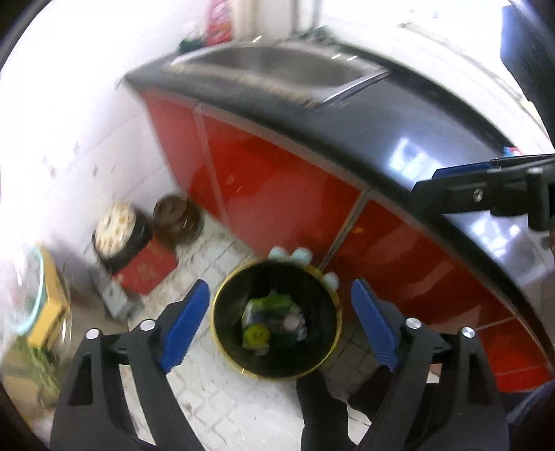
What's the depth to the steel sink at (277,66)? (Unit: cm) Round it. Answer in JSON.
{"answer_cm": 54}
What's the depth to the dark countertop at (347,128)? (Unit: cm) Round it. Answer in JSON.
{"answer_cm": 23}
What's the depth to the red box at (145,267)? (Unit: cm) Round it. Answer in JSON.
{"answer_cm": 72}
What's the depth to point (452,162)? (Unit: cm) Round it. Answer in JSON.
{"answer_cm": 22}
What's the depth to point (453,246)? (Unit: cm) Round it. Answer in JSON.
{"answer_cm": 19}
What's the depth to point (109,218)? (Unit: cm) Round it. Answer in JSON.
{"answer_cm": 62}
